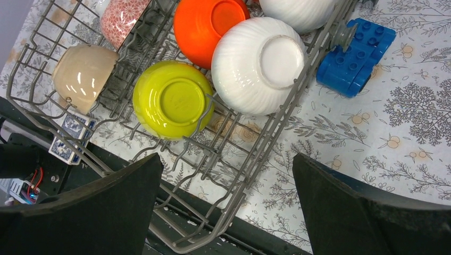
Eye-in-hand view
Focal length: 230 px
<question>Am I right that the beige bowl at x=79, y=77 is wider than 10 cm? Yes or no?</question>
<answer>No.</answer>
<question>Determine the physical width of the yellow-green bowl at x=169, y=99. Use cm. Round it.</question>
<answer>9 cm.</answer>
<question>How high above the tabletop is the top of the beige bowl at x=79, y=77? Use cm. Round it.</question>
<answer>11 cm.</answer>
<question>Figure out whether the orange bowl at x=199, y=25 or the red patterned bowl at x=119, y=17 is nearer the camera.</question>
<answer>The orange bowl.</answer>
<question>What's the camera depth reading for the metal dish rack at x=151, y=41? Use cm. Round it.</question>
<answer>41 cm.</answer>
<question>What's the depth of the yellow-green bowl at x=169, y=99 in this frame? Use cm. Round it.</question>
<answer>28 cm.</answer>
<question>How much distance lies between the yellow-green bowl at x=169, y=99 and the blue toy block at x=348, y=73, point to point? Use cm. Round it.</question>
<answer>21 cm.</answer>
